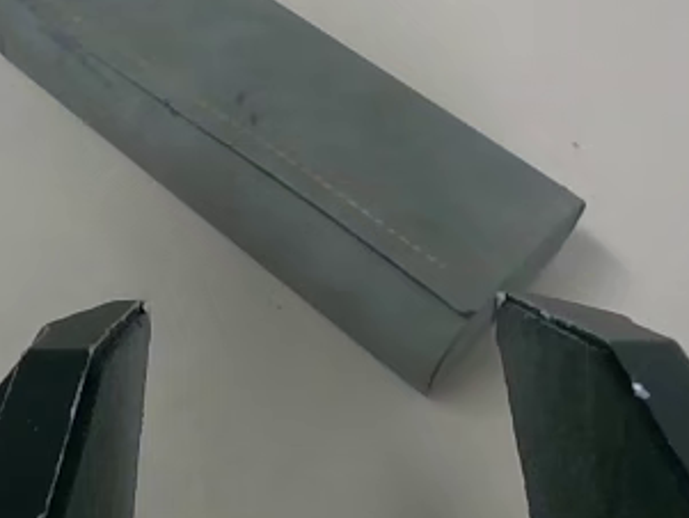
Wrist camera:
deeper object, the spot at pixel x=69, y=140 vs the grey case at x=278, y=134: The spot at pixel x=69, y=140
